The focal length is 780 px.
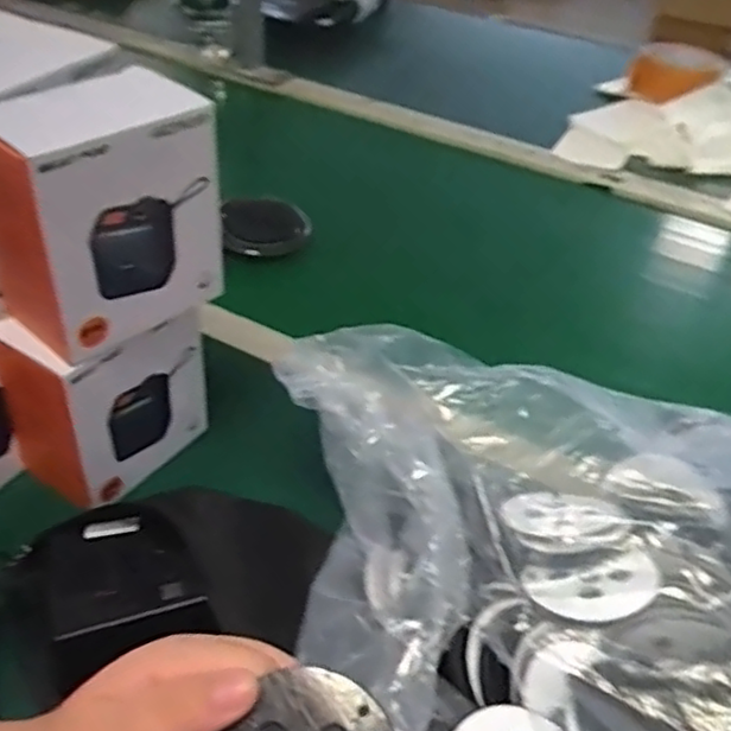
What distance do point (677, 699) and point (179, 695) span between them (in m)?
0.204

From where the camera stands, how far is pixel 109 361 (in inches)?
15.75

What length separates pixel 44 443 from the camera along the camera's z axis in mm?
425

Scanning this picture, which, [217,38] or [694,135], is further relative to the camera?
[217,38]

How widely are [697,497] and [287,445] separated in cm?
27.0

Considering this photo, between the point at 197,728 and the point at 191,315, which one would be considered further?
the point at 191,315

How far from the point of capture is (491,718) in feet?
1.043

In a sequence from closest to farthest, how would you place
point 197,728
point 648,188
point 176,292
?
point 197,728, point 176,292, point 648,188

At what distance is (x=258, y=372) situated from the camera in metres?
0.521

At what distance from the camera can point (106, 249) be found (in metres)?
0.365

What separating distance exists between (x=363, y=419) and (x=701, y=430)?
199 mm

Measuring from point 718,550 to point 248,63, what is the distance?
900 millimetres

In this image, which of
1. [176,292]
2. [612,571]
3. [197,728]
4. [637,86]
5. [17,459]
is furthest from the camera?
[637,86]

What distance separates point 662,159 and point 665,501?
0.634 metres

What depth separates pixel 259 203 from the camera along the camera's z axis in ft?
2.329

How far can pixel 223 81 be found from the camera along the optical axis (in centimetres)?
102.1

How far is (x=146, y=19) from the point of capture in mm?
1091

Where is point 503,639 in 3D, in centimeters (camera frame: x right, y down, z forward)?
(6.2, 12.2, 35.2)

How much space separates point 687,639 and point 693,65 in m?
0.859

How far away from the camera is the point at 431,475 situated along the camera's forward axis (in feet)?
1.152

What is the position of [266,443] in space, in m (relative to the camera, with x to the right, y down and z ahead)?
(-0.068, 0.053, 0.534)

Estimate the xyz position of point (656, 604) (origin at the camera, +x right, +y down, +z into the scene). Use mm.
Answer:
(131, 108, 356)

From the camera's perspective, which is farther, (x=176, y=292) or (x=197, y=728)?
(x=176, y=292)
